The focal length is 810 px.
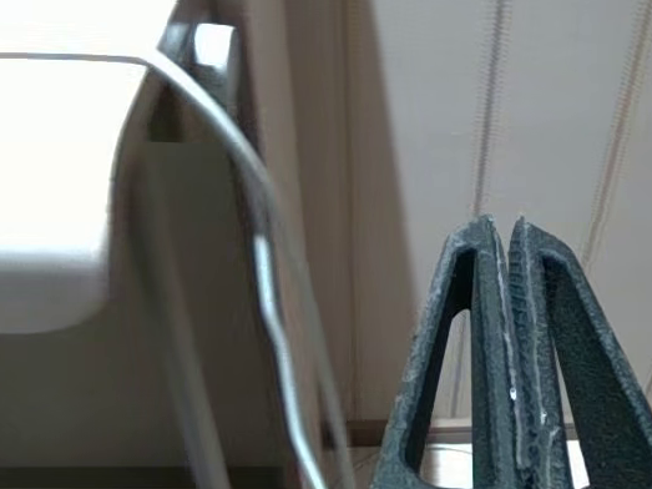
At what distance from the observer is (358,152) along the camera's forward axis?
0.718 m

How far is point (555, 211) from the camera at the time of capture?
0.742 metres

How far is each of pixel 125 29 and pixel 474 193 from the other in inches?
17.90

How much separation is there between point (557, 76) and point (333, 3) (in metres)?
0.186

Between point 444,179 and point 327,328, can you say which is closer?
point 444,179

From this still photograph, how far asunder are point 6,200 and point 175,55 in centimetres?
12.1

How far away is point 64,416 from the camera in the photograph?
97.1 cm

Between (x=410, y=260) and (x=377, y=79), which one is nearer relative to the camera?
(x=377, y=79)

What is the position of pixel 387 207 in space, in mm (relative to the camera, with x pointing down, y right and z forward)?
(-34, 59, 758)

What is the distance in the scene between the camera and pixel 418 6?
0.612 metres

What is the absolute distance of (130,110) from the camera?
0.994 feet

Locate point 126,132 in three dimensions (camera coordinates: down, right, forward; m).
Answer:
(-0.039, -0.069, 0.298)

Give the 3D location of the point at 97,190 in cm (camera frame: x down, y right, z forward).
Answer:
(-1.7, -7.4, 27.7)

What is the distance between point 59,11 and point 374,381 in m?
0.671

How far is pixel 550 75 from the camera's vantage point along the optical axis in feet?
2.091

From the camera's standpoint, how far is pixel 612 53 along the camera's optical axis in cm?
62.0

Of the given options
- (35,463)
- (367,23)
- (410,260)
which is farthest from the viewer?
(35,463)

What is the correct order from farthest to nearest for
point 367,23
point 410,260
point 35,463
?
point 35,463 > point 410,260 > point 367,23

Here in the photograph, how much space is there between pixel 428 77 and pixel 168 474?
62.9 centimetres

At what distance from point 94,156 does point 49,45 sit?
0.220 ft

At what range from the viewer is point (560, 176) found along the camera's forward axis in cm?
70.4

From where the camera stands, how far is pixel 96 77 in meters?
0.309
